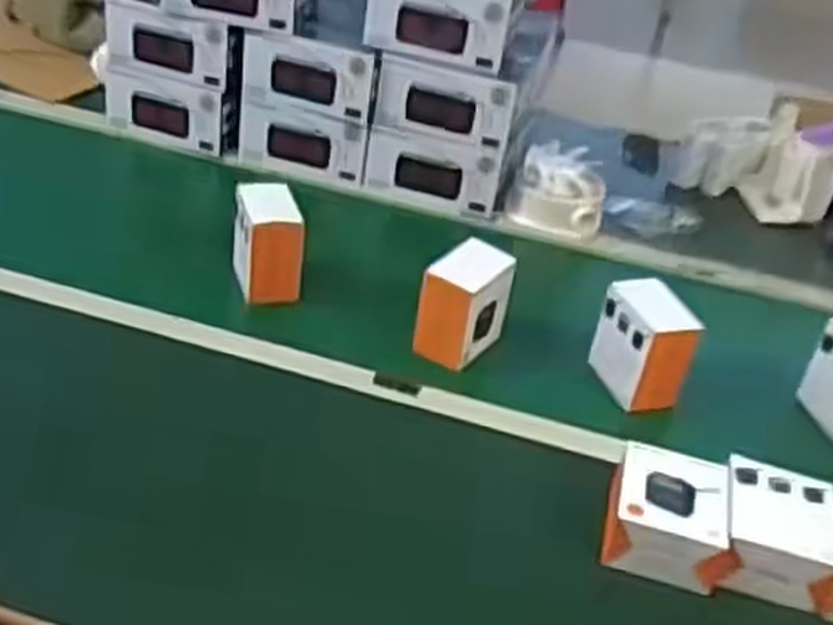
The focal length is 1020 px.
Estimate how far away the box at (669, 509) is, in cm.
94.8
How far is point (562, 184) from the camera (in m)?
1.393
